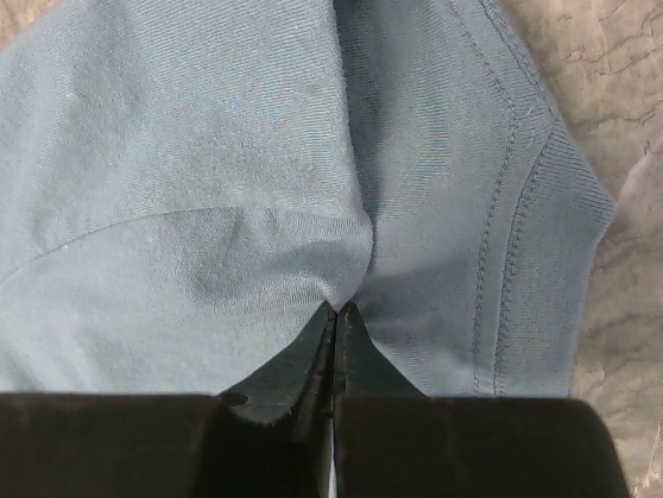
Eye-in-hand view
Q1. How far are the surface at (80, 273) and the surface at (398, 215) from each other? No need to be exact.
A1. about 11 cm

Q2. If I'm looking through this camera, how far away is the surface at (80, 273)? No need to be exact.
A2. about 17 cm

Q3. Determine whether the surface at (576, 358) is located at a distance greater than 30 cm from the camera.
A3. no

